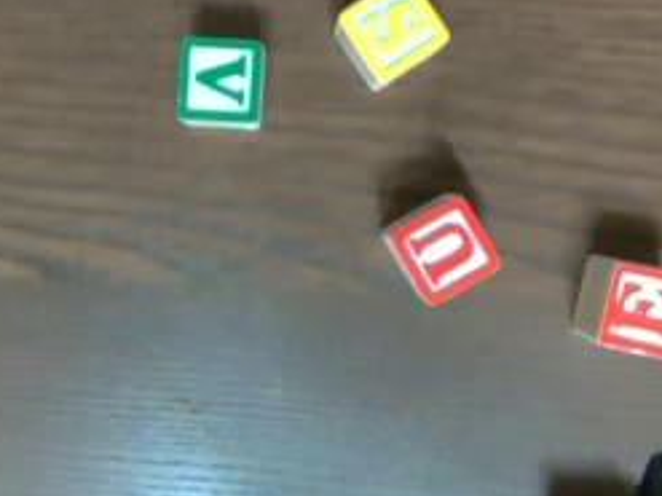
Hey, how wide's the green block located at (x=223, y=71)?
~30 mm.
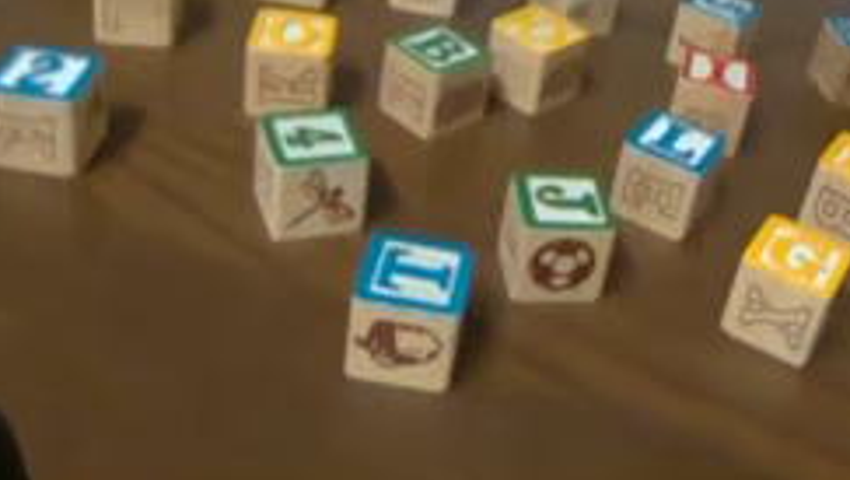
Hey, how wide's the blue-edged cube located at (x=421, y=268)?
~30 mm.
